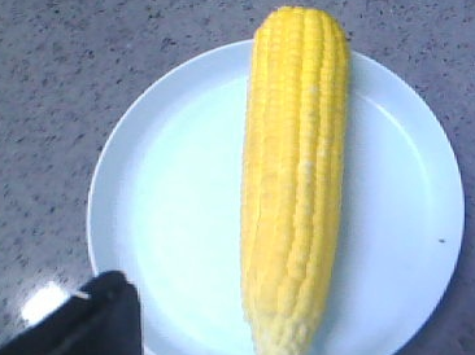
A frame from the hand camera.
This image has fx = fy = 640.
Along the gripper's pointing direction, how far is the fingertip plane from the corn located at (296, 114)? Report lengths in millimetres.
about 178mm
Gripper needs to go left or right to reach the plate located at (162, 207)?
left
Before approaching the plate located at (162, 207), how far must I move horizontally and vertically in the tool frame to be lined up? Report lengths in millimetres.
91mm to the left and 79mm down
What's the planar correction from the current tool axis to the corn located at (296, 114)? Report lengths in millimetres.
20mm to the left and 21mm down
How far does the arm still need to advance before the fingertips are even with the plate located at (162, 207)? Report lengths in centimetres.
about 19.7cm
